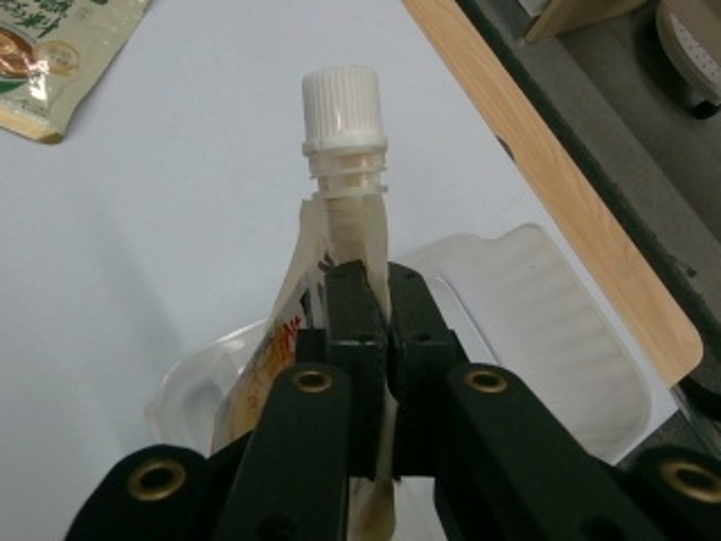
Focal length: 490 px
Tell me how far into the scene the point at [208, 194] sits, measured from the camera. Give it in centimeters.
32.9 cm.
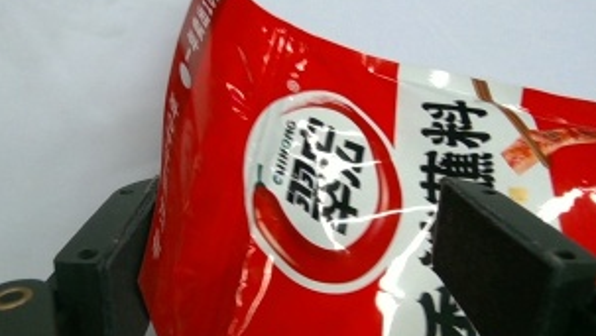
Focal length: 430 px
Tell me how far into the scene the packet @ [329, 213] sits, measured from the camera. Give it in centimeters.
15.8 cm.
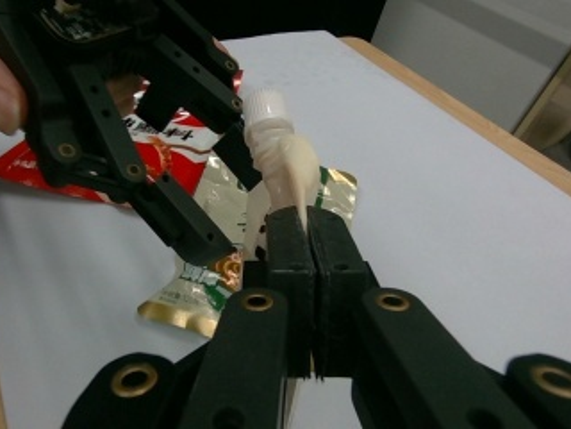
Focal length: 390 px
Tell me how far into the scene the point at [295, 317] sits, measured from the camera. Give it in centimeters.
8.0 cm.
